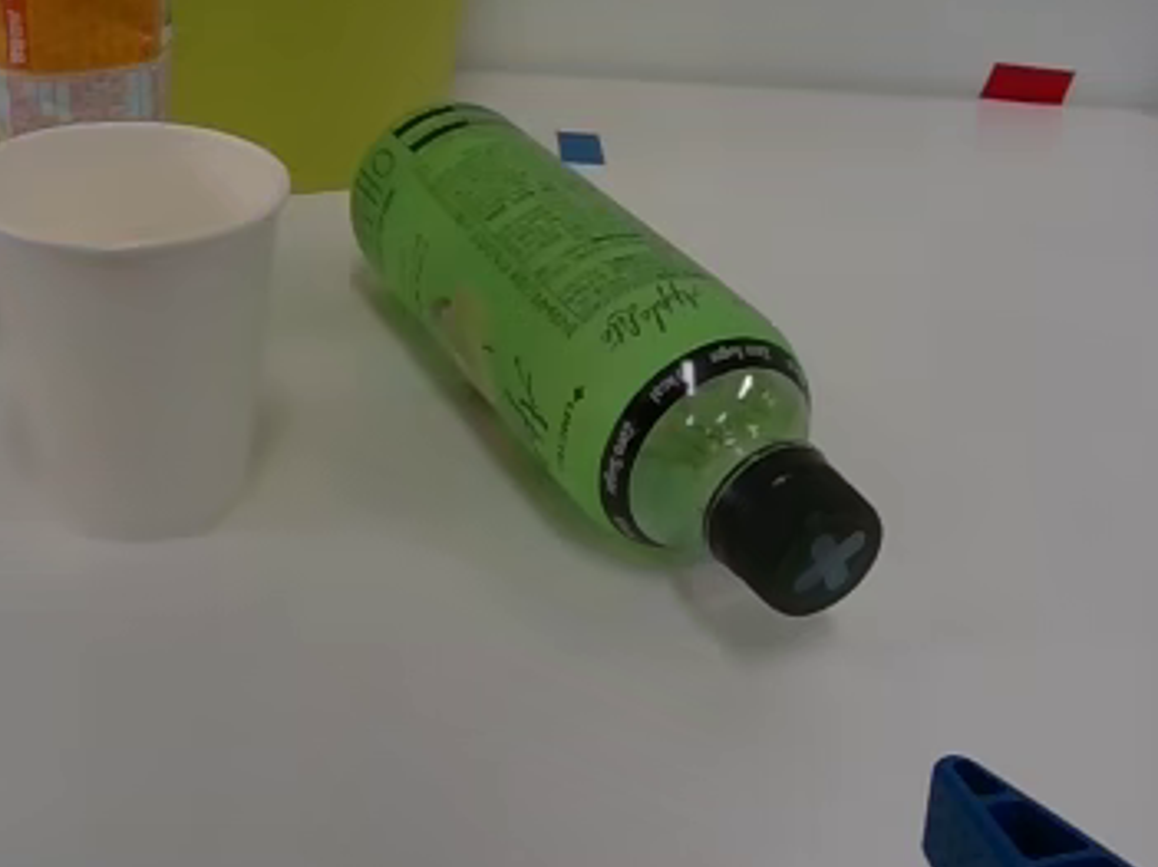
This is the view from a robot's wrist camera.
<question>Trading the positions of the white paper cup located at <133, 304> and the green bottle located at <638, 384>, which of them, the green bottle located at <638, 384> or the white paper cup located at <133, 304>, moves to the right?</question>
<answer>the white paper cup</answer>
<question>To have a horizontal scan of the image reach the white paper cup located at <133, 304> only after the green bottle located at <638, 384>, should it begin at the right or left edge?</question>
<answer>right</answer>
